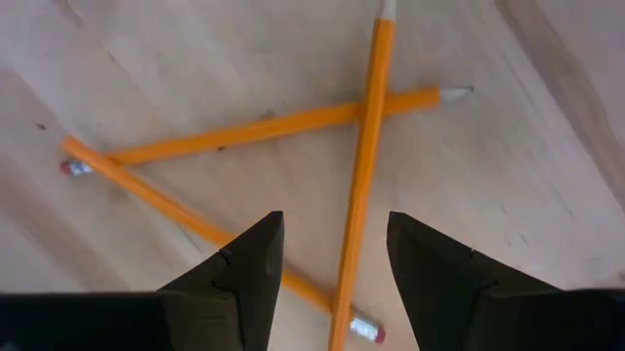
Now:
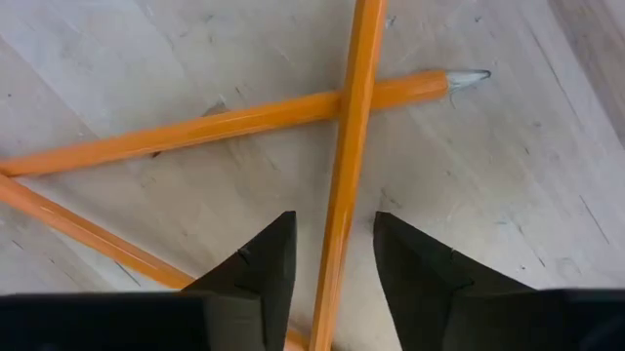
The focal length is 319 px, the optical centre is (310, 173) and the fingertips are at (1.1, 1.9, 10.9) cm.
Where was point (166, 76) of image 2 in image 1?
[231, 90]
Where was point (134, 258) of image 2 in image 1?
[199, 225]
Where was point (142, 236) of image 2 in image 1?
[205, 210]
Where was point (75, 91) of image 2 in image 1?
[165, 100]
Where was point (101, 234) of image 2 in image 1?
[179, 208]
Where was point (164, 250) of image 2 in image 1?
[222, 221]
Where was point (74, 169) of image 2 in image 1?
[162, 159]
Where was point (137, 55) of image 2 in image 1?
[210, 73]
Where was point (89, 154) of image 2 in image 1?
[173, 148]
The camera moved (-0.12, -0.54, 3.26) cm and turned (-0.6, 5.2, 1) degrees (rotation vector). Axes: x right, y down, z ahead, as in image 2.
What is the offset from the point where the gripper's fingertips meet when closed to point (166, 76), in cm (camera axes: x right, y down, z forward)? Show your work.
In image 1: (231, 90)
Lens distortion: small
Corrected for the turn = (231, 90) rotated by (0.6, -5.2, -1) degrees = (198, 86)
Shift in x = 198 − 166 = 32 px
Pixels from centre = 198 − 310 = -112 px
Depth = (focal length × move right − pixels from centre × move ahead) ÷ shift = (319 × (-0.12) − (-112) × 3.26) ÷ 32 = (-38.28 − (-365.12)) ÷ 32 = 326.84 ÷ 32 = 10.2 cm
Right of the camera = (x − centre x) × depth ÷ focal length = (166 − 310) × 10.2 ÷ 319 = -4.6 cm
Down from the camera = (y − centre y) × depth ÷ focal length = (76 − 173) × 10.2 ÷ 319 = -3.1 cm
From the fingertips = (right, down, depth) − fingertips = (-4.6, -3.1, 10.2) − (1.1, 1.9, 10.9) = (-5.7, -5.0, -0.7) cm
Would the fingertips close on that exact spot? no
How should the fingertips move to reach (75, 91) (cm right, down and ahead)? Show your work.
In image 1: (165, 100)
Lens distortion: small
Corrected for the turn = (165, 100) rotated by (0.6, -5.2, -1) degrees = (127, 96)
Shift in x = 127 − 75 = 52 px
Pixels from centre = 127 − 310 = -183 px
Depth = (focal length × move right − pixels from centre × move ahead) ÷ shift = (319 × (-0.12) − (-183) × 3.26) ÷ 52 = (-38.28 − (-596.58)) ÷ 52 = 558.3 ÷ 52 = 10.7 cm
Right of the camera = (x − centre x) × depth ÷ focal length = (75 − 310) × 10.7 ÷ 319 = -7.9 cm
Down from the camera = (y − centre y) × depth ÷ focal length = (91 − 173) × 10.7 ÷ 319 = -2.8 cm
From the fingertips = (right, down, depth) − fingertips = (-7.9, -2.8, 10.7) − (1.1, 1.9, 10.9) = (-9.0, -4.7, -0.2) cm
Would the fingertips close on that exact spot? no
